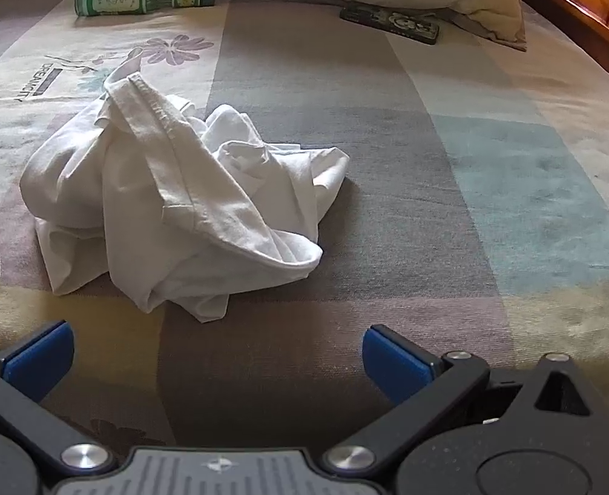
### Which of these is closer to the viewer: point (422, 195) or point (453, 83)?
Point (422, 195).

### Ranking point (315, 380) and point (140, 491) by distance from the camera, which comes out farther?
Point (315, 380).

### Estimate the camera's range to point (320, 330). I need it in centimetres.
29.3 centimetres.

